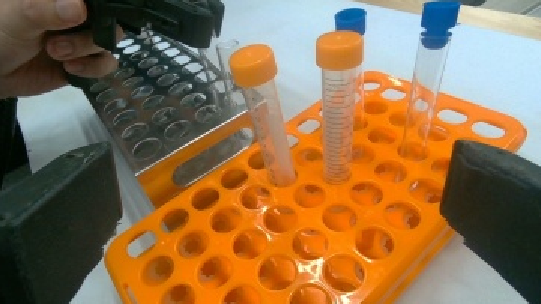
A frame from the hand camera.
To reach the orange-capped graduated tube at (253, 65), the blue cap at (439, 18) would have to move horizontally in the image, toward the left.
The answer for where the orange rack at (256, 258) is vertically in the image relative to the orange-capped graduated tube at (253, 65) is down.
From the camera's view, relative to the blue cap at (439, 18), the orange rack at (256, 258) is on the left.
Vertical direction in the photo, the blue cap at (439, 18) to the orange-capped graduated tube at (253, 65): down.
